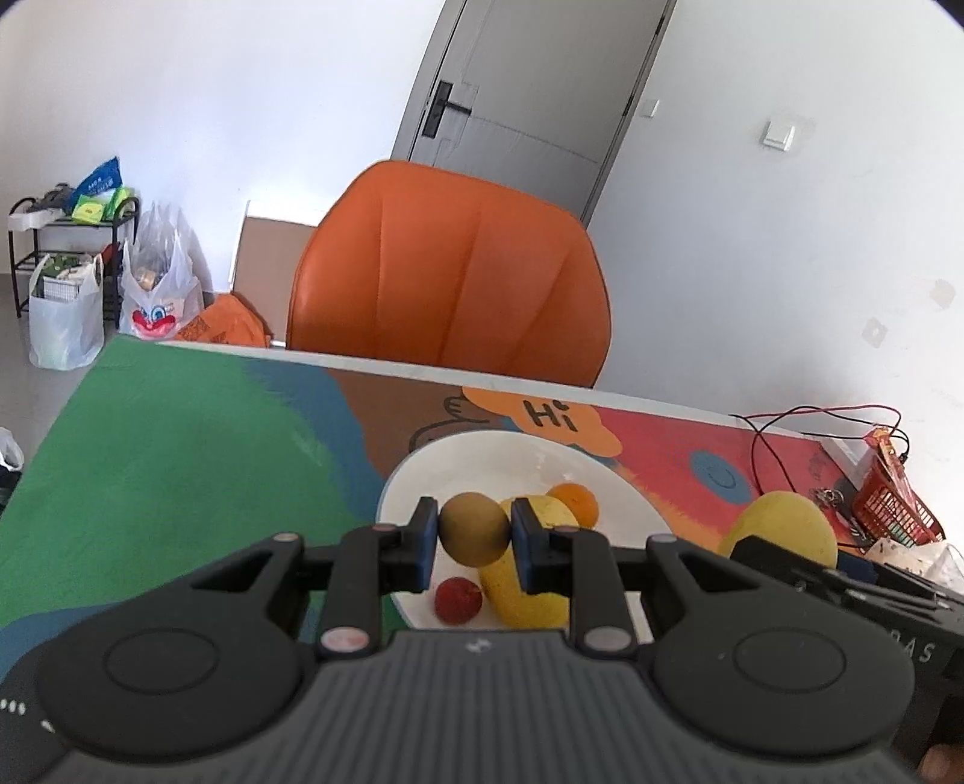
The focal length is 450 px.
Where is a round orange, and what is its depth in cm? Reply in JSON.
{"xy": [584, 499], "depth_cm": 28.4}
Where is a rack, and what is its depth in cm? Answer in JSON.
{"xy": [128, 210], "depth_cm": 118.3}
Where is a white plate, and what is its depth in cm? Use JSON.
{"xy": [500, 464], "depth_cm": 30.8}
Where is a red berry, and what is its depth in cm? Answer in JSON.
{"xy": [456, 597], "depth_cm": 21.3}
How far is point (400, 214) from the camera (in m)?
0.581
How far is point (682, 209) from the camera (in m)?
1.266
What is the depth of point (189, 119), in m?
1.151
